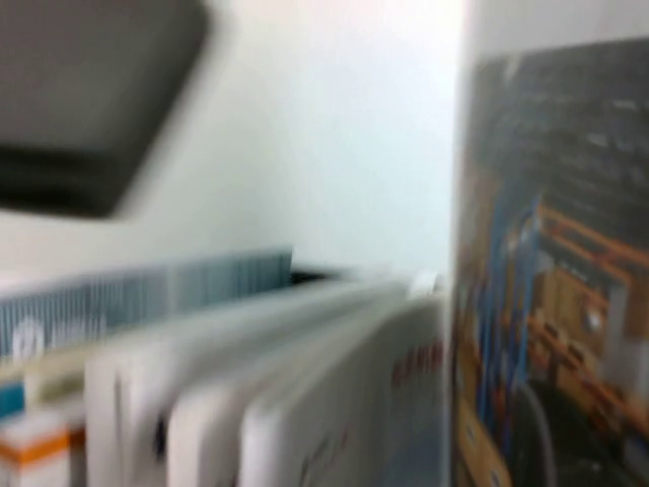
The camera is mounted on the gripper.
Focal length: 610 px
Looking at this photo, what's the depth of point (325, 208)? Measure in centimeters.
Around 42.8 cm.
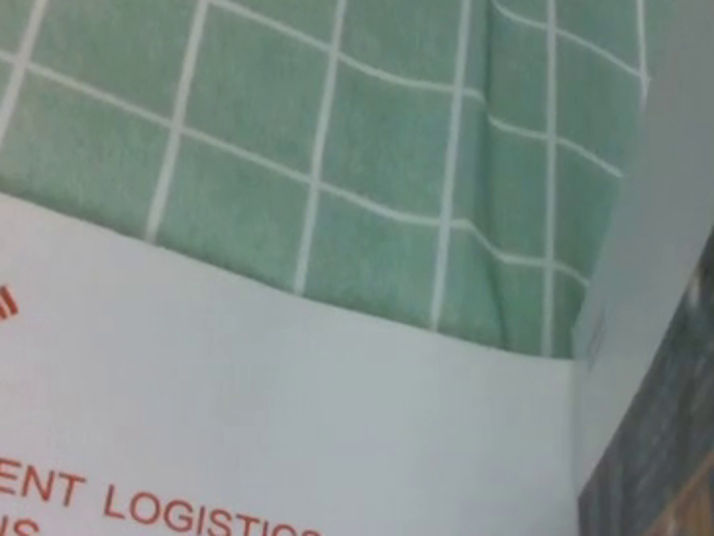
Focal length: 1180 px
Looking at this photo, what's the depth of point (324, 75)? Measure in centimeters.
Around 37.3 cm.
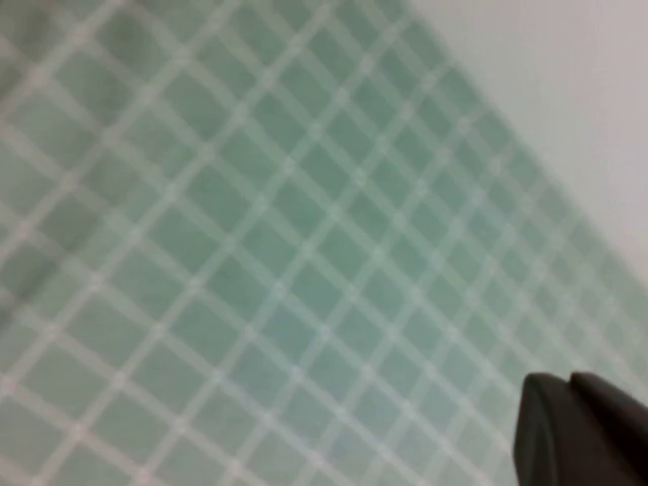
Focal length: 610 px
Looking at this photo, what's the depth of point (250, 450)? Measure in centimeters.
Around 41.8 cm.
